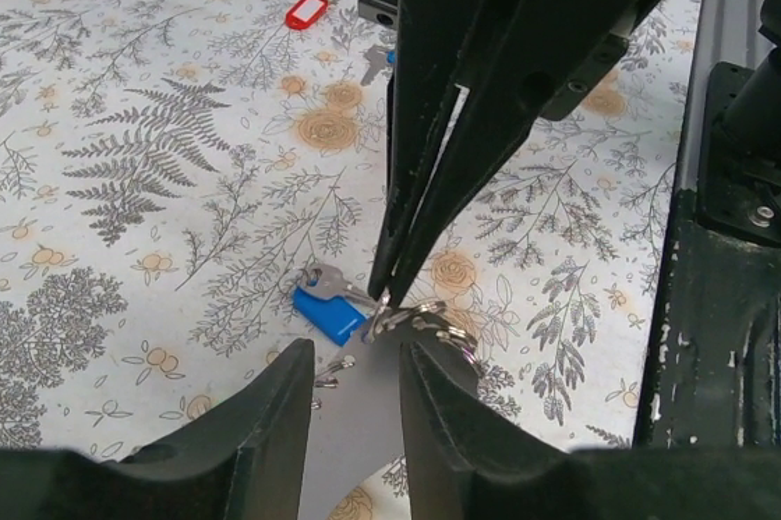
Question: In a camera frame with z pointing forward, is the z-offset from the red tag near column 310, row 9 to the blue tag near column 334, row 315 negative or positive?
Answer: Negative.

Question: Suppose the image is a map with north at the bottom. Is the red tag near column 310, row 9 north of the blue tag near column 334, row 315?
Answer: No.

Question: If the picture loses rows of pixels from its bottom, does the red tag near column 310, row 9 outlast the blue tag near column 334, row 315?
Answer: Yes.

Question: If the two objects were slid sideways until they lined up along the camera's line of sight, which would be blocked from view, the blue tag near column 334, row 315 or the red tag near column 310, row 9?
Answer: The red tag.

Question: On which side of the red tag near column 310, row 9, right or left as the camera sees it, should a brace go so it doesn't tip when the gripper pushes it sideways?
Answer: Left.

